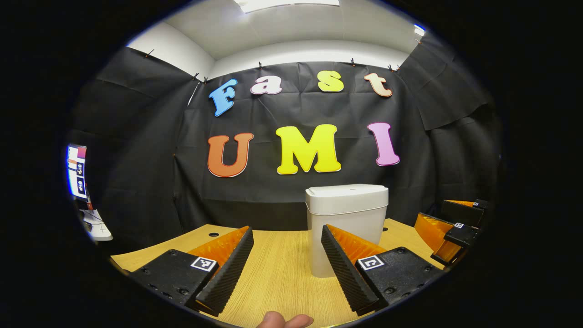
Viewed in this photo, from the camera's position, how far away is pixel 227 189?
711mm

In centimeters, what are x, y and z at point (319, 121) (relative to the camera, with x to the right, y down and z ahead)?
(17.1, -29.6, 77.3)

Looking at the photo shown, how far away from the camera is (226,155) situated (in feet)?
2.538

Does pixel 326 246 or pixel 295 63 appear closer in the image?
pixel 326 246

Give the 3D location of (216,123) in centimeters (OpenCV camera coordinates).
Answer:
(-47.1, -32.4, 81.4)

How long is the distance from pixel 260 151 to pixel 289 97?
0.417m

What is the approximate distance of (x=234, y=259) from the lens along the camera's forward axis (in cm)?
8.3

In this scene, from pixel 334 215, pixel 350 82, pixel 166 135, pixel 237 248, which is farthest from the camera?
pixel 350 82

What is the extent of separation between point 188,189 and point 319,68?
1.269m

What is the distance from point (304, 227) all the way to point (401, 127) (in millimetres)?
889

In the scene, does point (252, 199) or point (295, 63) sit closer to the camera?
point (252, 199)

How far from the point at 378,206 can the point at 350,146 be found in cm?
56.4

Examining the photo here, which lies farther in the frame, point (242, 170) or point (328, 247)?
point (242, 170)

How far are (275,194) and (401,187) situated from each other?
0.717m

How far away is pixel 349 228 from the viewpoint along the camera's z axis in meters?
0.251

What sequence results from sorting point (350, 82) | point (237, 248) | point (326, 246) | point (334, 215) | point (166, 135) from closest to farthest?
1. point (237, 248)
2. point (326, 246)
3. point (334, 215)
4. point (166, 135)
5. point (350, 82)

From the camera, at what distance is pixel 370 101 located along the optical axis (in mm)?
743

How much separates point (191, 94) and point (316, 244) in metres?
1.285

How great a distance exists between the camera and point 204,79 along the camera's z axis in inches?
33.52

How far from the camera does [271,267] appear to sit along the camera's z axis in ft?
1.099

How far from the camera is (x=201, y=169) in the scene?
2.442ft

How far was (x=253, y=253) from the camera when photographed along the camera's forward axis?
41.9cm

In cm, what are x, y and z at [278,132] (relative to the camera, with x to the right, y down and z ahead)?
(-5.9, -21.6, 77.6)
